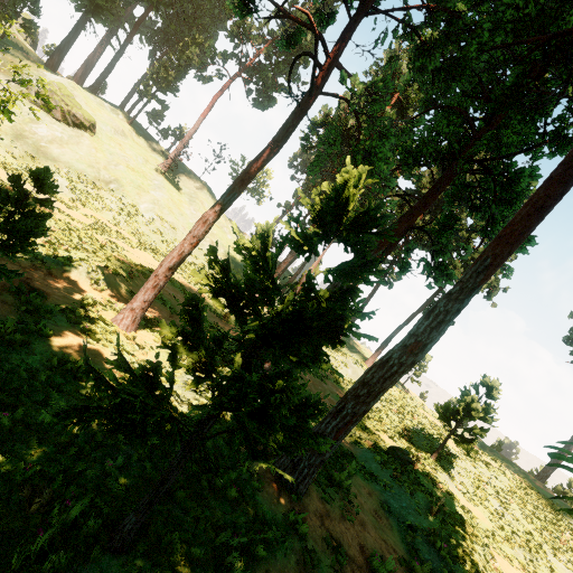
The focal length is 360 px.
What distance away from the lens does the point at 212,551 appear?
5857mm

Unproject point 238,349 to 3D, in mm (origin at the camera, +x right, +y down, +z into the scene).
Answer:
(-694, 934, 5150)

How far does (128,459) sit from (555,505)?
35047 mm

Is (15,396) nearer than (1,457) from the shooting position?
No

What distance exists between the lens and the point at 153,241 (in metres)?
34.5

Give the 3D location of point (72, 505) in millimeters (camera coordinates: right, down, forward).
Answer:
(-3085, 3159, 4942)

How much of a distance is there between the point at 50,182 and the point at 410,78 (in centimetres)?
1755

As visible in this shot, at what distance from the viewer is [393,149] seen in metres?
19.8

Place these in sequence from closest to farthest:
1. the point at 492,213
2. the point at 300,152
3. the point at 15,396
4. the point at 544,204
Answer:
the point at 15,396 < the point at 544,204 < the point at 492,213 < the point at 300,152

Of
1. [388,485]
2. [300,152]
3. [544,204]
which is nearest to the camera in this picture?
[544,204]

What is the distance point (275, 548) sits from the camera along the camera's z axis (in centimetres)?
697

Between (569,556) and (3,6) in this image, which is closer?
(569,556)

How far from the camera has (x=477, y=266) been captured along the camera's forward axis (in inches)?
359

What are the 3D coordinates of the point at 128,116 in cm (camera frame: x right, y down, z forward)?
(-2470, -2619, 5683)

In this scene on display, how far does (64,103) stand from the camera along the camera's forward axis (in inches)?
1468

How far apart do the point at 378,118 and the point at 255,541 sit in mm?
12255

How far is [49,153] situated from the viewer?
3337 centimetres

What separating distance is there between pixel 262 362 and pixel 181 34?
227 ft

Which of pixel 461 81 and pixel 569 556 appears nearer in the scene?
pixel 461 81

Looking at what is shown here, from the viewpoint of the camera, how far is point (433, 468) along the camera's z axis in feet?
66.3

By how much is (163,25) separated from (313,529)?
2992 inches

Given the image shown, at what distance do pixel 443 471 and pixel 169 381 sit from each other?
69.1 ft

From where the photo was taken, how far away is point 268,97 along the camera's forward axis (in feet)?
177
